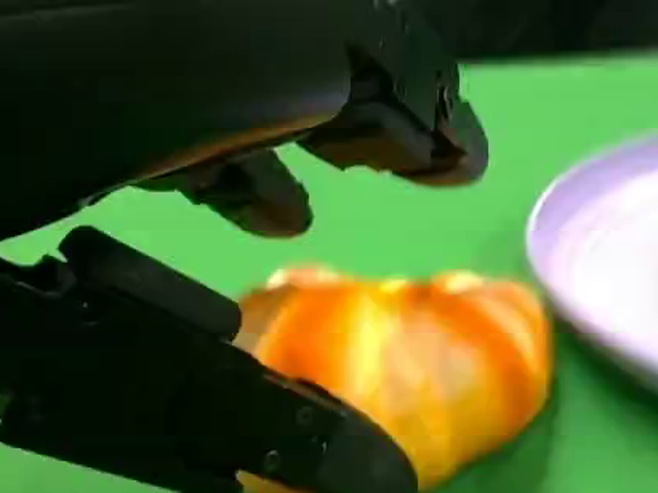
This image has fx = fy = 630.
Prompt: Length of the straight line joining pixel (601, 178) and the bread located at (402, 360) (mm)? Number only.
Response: 167

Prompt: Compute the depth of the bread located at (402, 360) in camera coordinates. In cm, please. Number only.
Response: 14.7

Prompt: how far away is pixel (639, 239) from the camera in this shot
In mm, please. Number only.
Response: 244

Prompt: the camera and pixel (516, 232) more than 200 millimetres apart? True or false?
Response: true

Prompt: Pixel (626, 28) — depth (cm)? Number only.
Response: 92.0

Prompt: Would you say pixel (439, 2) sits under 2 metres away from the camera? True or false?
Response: true

